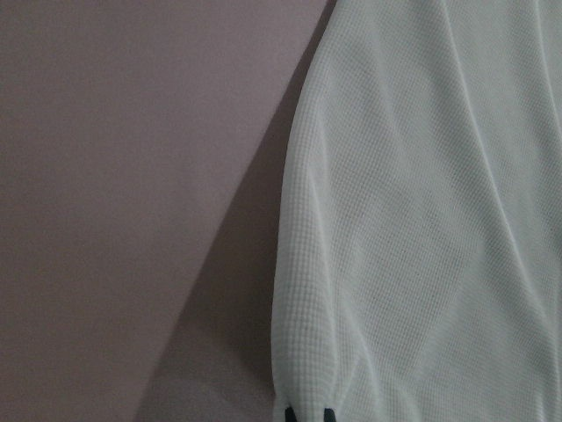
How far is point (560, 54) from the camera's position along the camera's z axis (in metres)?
0.302

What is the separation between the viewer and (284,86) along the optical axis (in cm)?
20.4

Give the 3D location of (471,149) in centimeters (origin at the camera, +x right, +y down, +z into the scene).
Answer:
(11.5, -3.9, 24.6)

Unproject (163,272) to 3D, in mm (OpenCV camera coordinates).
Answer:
(-50, 25, 172)

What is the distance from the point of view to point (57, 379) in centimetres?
15.3

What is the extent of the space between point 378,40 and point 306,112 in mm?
67

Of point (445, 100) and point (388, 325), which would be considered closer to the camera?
point (388, 325)

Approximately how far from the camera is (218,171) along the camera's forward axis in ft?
0.610

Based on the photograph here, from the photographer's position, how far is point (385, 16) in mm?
232

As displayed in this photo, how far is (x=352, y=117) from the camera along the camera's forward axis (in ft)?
0.706

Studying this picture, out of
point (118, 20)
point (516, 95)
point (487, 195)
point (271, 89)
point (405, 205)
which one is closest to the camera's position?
point (118, 20)

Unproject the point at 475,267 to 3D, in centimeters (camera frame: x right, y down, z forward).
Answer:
(11.7, 3.3, 24.6)

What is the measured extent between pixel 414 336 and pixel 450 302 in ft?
0.107

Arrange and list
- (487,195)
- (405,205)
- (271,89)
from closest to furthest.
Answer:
1. (271,89)
2. (405,205)
3. (487,195)

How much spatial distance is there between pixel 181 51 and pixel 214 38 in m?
0.018

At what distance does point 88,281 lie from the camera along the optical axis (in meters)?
0.160

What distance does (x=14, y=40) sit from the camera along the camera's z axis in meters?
0.156

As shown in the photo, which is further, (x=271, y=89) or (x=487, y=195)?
(x=487, y=195)

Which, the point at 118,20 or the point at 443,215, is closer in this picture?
the point at 118,20

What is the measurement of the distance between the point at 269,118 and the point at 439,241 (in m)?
0.121

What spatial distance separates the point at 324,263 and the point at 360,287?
0.047 meters

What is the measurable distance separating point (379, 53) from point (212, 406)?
198 mm
